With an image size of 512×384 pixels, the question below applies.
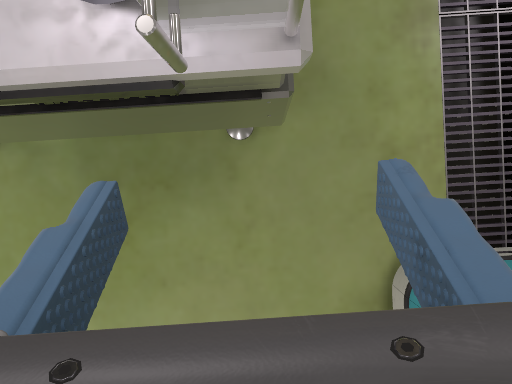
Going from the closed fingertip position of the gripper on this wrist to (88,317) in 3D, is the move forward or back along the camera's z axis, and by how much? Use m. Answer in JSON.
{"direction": "back", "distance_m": 0.037}

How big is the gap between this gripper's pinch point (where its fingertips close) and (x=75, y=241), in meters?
0.06

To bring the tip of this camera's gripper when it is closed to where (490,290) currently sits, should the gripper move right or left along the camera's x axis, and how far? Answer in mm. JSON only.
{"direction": "right", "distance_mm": 50}

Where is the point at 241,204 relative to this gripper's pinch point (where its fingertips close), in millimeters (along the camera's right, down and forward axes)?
(-39, 34, 1174)

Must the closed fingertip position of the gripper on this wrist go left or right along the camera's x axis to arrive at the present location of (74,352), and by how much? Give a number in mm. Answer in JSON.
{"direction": "left", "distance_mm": 26}

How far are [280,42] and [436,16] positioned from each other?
105.7 cm

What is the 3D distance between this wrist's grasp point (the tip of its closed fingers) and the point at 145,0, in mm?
162

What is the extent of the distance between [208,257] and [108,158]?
1.311 feet

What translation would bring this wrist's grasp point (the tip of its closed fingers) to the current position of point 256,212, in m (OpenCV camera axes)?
(0.004, 0.057, 1.174)

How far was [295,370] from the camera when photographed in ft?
0.22

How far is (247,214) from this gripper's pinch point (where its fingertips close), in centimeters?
117.7

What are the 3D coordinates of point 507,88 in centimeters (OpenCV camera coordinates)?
(75.7, -31.1, 142.3)

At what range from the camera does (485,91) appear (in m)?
1.45

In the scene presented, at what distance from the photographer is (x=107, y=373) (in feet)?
0.23

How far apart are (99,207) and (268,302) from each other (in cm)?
124.8

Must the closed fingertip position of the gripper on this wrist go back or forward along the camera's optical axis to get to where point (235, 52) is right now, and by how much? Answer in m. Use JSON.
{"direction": "forward", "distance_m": 0.260}

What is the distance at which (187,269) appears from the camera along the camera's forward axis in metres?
1.35

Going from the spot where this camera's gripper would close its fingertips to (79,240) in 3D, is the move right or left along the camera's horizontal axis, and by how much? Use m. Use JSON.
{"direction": "left", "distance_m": 0.045}

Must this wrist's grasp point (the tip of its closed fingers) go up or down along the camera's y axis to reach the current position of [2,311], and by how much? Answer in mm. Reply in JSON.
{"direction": "down", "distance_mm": 25}

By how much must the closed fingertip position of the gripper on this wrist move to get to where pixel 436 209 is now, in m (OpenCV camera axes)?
(0.050, 0.003, -0.039)
